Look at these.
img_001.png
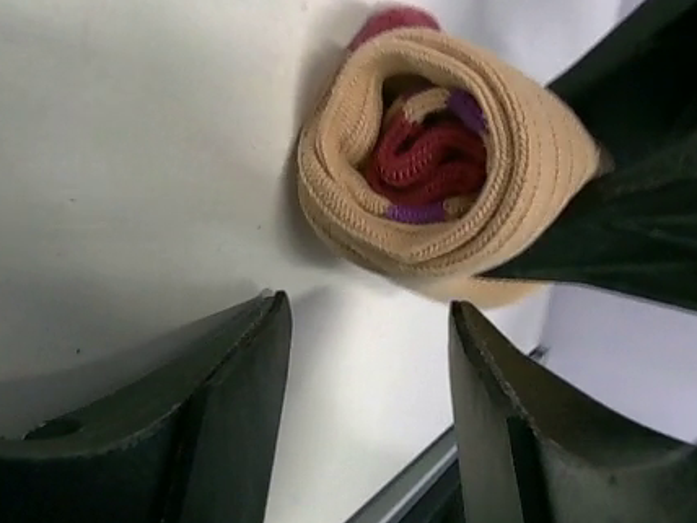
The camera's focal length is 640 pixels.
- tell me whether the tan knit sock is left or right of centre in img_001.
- right
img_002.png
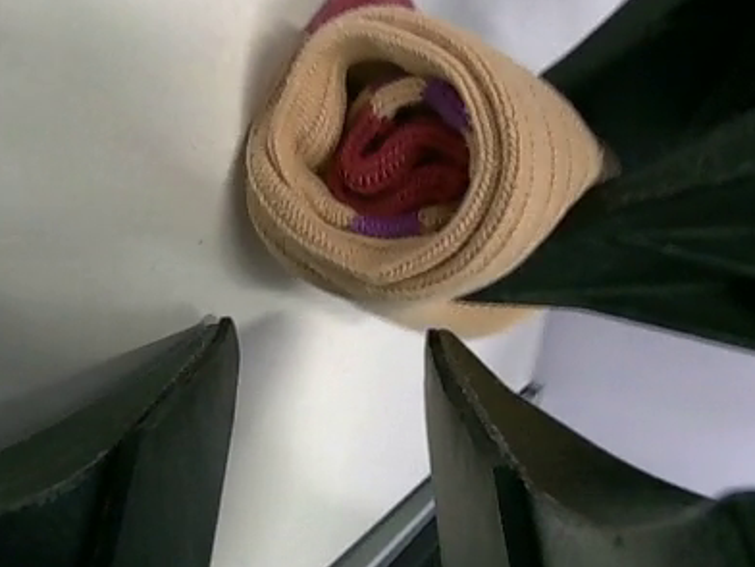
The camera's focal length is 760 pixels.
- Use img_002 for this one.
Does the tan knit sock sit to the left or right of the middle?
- right
